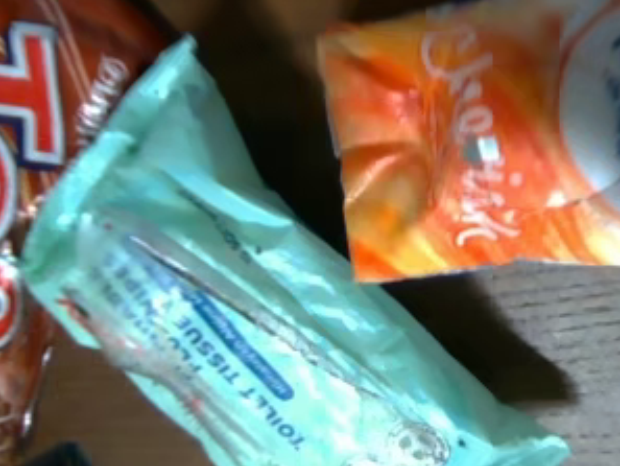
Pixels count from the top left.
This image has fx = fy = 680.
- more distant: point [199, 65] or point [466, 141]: Point [199, 65].
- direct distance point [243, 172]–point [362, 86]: 0.033 m.
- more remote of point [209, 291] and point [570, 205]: Point [209, 291].
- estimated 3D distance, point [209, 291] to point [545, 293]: 0.076 m.
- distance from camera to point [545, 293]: 0.152 m.
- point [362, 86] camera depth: 0.128 m.
